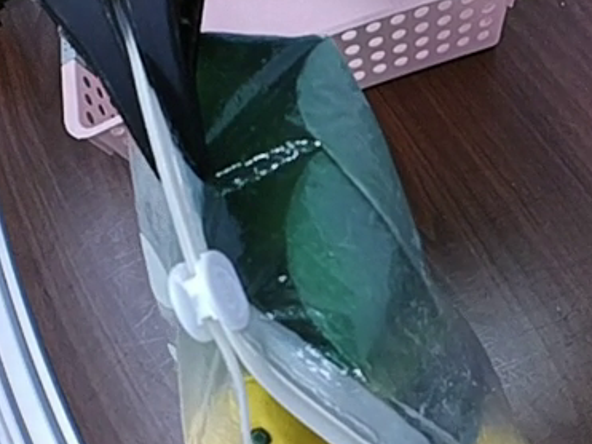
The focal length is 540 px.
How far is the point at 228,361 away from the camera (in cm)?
10.0

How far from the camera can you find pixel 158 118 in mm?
107

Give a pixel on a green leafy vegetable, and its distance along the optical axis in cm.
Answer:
[318, 210], 11.6 cm

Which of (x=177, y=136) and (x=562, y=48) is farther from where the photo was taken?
(x=562, y=48)

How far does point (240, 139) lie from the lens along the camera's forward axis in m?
0.127

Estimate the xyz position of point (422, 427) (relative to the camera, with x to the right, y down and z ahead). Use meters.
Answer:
(0.024, 0.040, 0.099)

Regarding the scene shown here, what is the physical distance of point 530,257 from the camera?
30.3cm

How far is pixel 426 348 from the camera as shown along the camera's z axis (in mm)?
114

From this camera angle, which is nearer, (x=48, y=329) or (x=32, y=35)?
(x=48, y=329)

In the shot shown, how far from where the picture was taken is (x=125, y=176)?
15.22 inches

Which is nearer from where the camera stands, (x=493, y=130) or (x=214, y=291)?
(x=214, y=291)

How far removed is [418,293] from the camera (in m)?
0.121

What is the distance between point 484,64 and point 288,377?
0.315 m

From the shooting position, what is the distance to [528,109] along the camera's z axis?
1.087 ft

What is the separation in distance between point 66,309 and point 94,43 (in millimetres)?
306

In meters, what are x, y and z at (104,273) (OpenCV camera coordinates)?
(-0.136, 0.035, 0.367)

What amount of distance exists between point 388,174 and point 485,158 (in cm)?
21.7

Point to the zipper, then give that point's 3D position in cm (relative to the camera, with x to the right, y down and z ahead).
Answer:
(173, 202), at (-2.4, -0.4, 10.3)

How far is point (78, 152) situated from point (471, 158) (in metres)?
0.294
